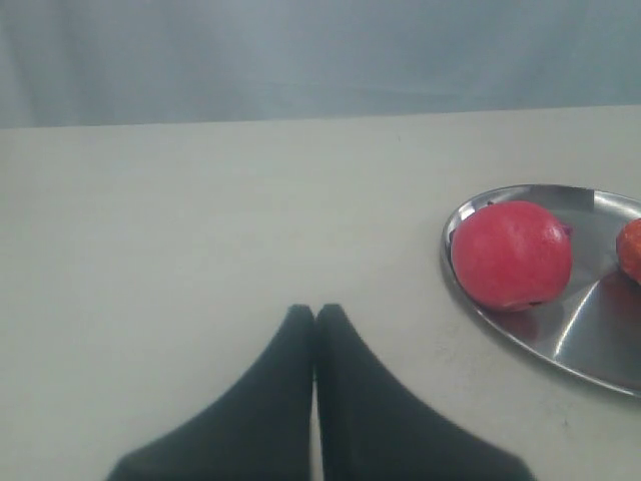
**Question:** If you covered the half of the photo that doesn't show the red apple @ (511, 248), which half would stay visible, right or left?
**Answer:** Right.

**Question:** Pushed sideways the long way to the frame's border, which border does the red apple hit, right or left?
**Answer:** Left.

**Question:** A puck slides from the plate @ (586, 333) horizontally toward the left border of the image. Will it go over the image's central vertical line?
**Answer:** Yes.

